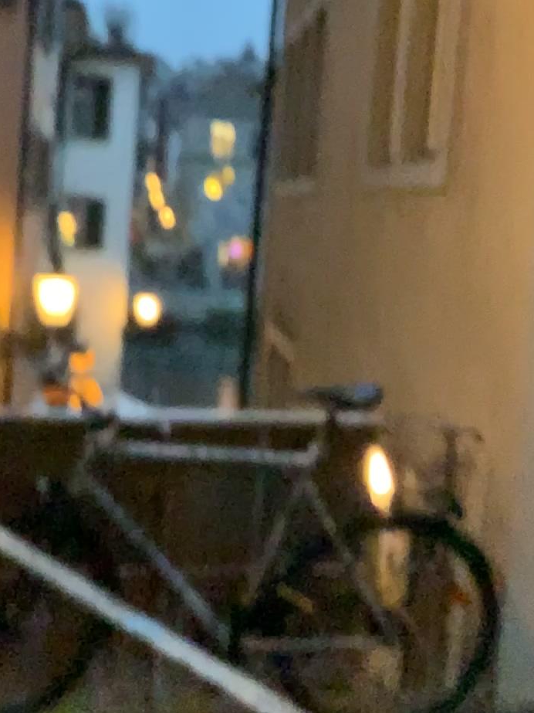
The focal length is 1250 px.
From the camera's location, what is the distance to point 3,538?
8.05 ft

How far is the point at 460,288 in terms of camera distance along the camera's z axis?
4554 mm

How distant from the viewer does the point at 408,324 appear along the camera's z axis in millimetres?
4859

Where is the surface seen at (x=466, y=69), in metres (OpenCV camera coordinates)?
(0.76, -1.09, 4.65)

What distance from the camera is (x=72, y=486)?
143 inches

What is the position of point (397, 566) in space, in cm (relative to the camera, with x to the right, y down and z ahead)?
(39, 63, 381)

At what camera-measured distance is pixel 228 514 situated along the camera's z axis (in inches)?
151

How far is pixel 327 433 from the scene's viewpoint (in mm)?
3876

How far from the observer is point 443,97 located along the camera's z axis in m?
4.78

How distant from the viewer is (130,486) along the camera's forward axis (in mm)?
3764

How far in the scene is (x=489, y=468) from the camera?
4.04m
